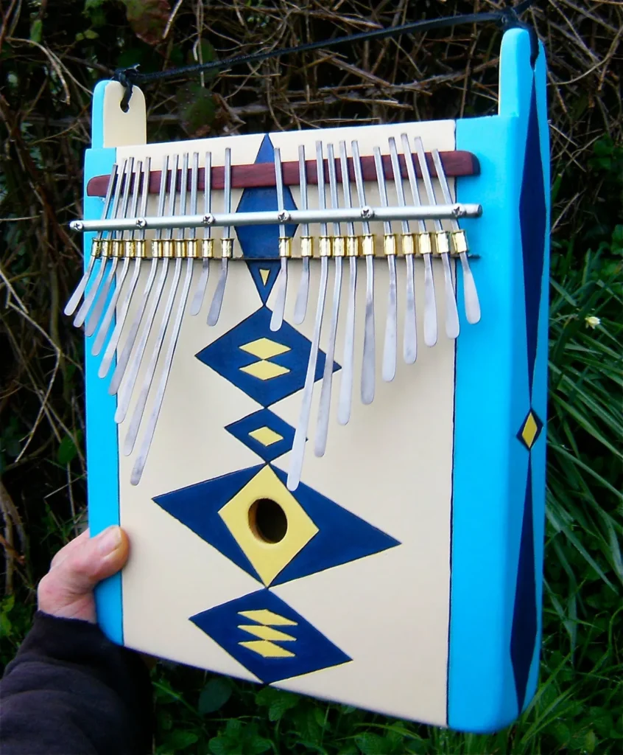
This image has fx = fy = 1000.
Q: Give me the width of the thumb piano at (x=324, y=399), please. Measure in cm.
A: 26.4 centimetres
Q: At what distance from the camera does the thumb piano at (x=324, y=399) appear, in cm?
A: 53.7 centimetres
Q: In this picture, how far from the camera is the row of metal tine at (x=204, y=248), in cm?
A: 58.9 centimetres
Q: How wide is the row of metal tine at (x=204, y=248) from the gripper's point of view, in cm?
A: 23.9 centimetres
Q: Tell me how far it is between the row of metal tine at (x=204, y=248) and the thumb piano at (x=324, y=399). Measure in cm.
A: 12.4 centimetres
